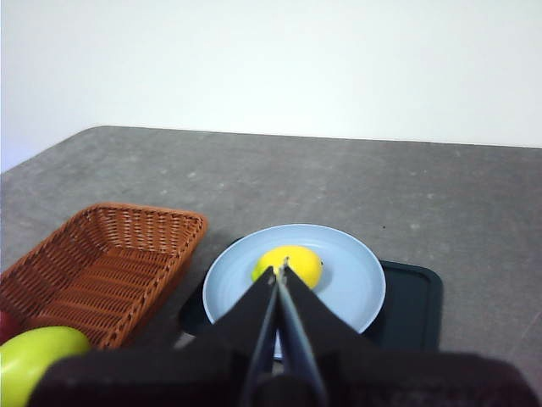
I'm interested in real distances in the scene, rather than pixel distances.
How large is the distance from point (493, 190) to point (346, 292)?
1.027 feet

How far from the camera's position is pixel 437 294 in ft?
1.344

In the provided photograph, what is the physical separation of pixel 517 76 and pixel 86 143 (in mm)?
885

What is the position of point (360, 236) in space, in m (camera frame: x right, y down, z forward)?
(0.111, 0.046, 0.515)

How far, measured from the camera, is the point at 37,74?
96.8 cm

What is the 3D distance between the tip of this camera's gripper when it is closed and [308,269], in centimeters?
28.0

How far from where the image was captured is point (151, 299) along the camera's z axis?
0.377 meters

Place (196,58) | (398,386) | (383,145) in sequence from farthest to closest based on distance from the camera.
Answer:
(196,58), (383,145), (398,386)

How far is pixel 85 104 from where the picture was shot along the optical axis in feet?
3.192

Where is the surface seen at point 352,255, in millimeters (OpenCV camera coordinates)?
(88, 63, 450)

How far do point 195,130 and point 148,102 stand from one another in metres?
0.128

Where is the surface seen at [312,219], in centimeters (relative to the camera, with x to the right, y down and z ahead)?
(5.2, 2.5, 55.8)

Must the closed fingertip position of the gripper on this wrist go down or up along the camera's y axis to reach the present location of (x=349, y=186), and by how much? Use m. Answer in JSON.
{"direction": "up", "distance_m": 0.055}

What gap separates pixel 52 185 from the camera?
29.07 inches

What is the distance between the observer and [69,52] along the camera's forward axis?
2.959 feet

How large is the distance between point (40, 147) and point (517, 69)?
1.182 m

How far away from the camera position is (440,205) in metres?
0.554

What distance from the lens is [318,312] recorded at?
0.313 ft

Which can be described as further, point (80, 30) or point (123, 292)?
point (80, 30)

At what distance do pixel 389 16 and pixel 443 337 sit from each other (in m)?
0.510

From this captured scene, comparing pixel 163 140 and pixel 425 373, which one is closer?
pixel 425 373

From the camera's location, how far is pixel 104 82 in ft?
3.005

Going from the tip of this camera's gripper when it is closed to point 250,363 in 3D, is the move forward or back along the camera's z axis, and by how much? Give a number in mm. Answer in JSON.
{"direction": "back", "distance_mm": 47}

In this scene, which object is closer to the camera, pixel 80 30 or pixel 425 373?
pixel 425 373

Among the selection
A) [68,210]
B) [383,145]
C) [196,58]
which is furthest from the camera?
[196,58]

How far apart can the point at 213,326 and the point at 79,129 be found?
1.097 m

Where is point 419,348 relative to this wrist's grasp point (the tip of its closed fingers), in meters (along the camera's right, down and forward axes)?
(0.132, 0.108, 0.238)
